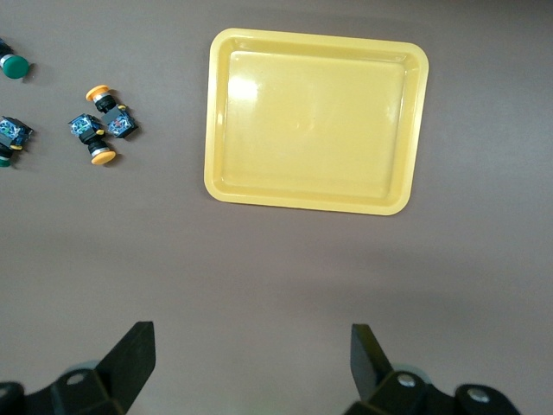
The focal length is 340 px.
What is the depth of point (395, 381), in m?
0.10
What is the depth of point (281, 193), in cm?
56.4
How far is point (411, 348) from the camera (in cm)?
61.7
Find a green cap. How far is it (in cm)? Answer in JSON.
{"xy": [15, 65], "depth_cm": 52.1}
